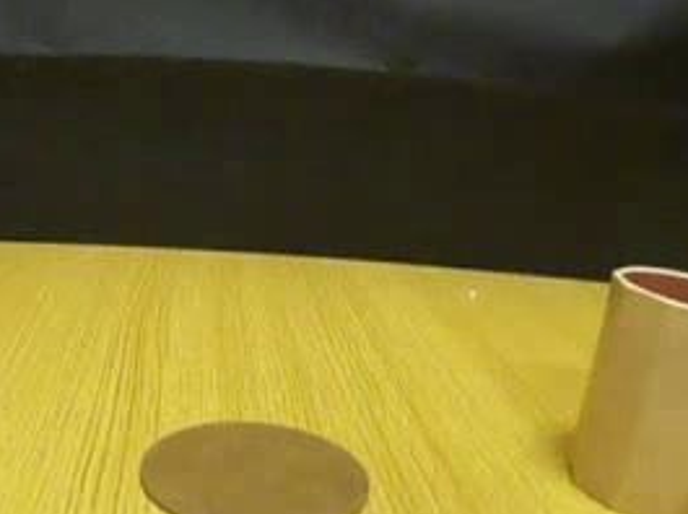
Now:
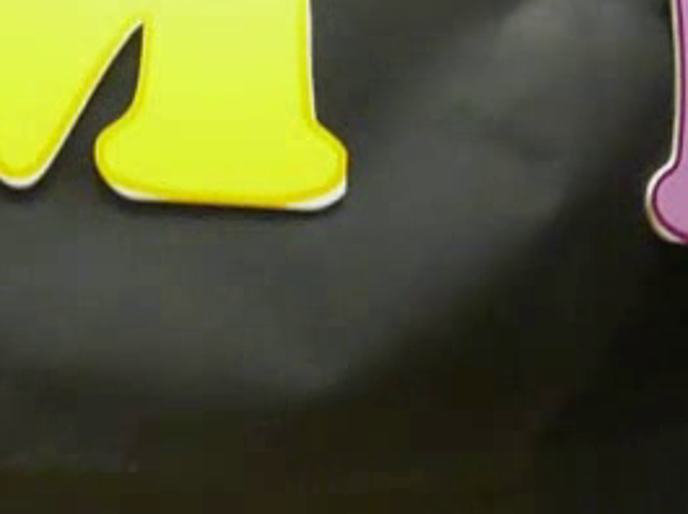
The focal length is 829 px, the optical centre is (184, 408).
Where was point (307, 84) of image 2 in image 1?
out of view
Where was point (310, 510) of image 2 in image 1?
[595, 140]
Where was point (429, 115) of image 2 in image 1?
out of view
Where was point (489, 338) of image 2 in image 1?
out of view
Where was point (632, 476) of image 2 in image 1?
out of view
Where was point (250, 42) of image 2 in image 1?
out of view
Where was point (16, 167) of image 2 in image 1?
out of view
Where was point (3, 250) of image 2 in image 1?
out of view
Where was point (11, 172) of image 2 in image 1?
out of view
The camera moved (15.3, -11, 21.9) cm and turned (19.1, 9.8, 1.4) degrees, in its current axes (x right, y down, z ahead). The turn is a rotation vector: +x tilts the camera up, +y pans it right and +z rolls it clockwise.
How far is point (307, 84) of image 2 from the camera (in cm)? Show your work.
Match in image 1: out of view, so can't triangulate
Depth by eye ≈ 46.2 cm
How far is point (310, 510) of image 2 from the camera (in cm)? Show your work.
Match in image 1: (595, 140)
Lens distortion: too large to triangulate
Depth by eye ≈ 48.3 cm
